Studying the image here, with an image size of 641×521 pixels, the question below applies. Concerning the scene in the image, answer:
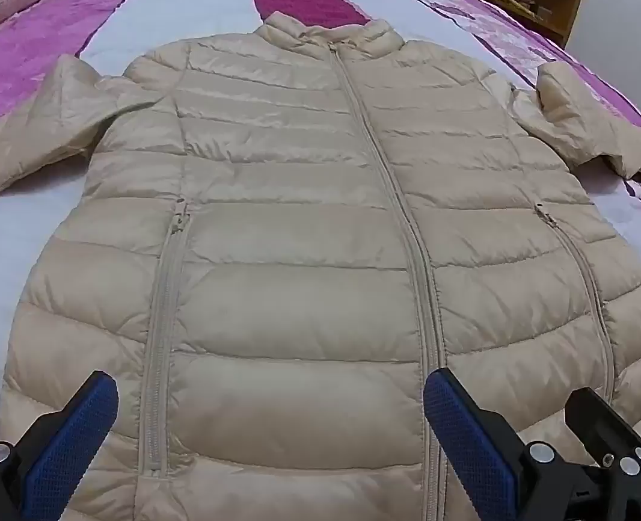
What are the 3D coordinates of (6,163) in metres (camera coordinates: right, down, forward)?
(-0.250, -0.083, 0.213)

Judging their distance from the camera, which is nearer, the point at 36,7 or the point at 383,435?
the point at 383,435

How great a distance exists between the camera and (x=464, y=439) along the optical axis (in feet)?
0.268

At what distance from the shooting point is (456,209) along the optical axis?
9.05 inches

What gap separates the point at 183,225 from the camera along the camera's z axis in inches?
7.79

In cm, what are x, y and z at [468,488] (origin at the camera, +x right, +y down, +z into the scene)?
(3.9, 5.6, 7.5)

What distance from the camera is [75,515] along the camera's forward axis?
0.360 feet

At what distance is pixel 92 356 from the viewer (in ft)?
0.475

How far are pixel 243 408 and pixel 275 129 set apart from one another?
205 mm

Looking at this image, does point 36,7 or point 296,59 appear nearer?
point 296,59

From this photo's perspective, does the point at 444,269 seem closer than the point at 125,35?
Yes

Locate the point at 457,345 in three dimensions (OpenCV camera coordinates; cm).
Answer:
(6.7, 4.0, 16.9)

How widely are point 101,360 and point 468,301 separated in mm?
183

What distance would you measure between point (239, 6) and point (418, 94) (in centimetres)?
40.7

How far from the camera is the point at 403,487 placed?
0.134 m

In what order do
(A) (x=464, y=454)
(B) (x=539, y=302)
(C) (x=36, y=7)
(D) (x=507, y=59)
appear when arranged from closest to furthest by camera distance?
(A) (x=464, y=454) < (B) (x=539, y=302) < (D) (x=507, y=59) < (C) (x=36, y=7)

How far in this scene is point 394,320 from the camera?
6.71 inches

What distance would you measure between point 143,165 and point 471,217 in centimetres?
21.9

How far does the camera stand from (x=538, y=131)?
0.320 metres

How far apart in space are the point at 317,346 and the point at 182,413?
0.066 metres

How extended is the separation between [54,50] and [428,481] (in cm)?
70.3

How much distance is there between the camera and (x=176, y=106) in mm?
276

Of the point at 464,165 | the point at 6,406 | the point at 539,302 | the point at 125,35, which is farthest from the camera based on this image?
the point at 125,35
